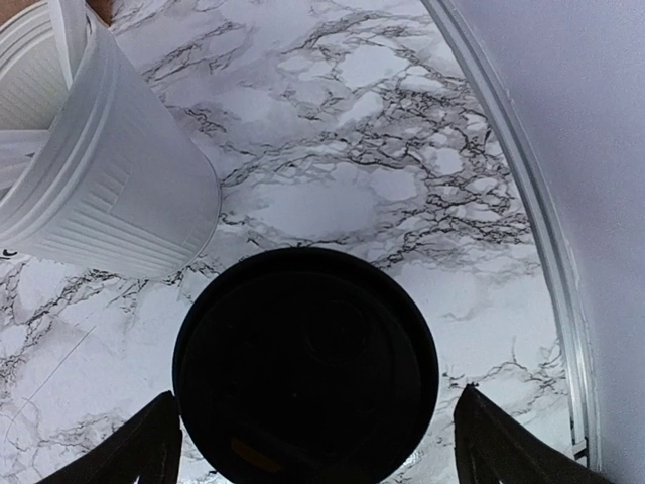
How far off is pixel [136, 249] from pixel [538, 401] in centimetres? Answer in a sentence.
The direct distance between pixel [538, 401] and pixel [136, 249] works out to 27.6 centimeters.
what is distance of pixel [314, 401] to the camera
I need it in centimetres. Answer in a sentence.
The camera is separated from pixel [314, 401] by 9.7 centimeters.
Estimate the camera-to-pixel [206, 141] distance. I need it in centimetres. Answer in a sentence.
Looking through the camera, pixel [206, 141] is about 24.3 centimeters away.
